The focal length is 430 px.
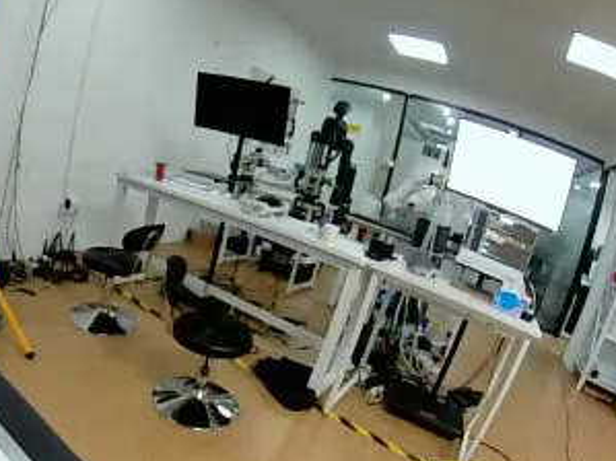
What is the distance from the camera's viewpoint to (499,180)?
1910 mm

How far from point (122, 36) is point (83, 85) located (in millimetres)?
506

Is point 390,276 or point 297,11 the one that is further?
point 297,11

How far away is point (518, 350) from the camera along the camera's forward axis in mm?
1562

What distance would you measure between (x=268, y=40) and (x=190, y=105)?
1.39 m

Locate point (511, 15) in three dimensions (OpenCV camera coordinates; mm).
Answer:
(1740, -1698, 2899)

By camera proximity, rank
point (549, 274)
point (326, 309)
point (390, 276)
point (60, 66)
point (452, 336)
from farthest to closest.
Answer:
1. point (549, 274)
2. point (326, 309)
3. point (452, 336)
4. point (60, 66)
5. point (390, 276)

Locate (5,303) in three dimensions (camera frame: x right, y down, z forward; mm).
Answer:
(-1258, 291, 1483)

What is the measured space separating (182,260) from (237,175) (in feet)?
5.59

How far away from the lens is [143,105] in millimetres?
3104

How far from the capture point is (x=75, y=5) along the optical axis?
230.8 cm

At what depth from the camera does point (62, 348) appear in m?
1.73

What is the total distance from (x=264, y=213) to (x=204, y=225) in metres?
2.13

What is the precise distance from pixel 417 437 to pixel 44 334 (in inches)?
75.75

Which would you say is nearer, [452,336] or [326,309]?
[452,336]

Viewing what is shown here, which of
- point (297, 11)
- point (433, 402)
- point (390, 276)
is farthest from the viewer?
point (297, 11)

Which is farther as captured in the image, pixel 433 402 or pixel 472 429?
pixel 433 402

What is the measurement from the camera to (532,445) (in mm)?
2122

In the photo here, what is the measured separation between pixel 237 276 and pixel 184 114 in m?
1.47

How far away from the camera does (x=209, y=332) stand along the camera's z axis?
1.58 meters

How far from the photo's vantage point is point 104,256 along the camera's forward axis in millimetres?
2015

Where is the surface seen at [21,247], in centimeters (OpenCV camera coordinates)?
(-187.2, 8.0, 242.1)

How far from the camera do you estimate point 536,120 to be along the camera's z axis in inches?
191.26
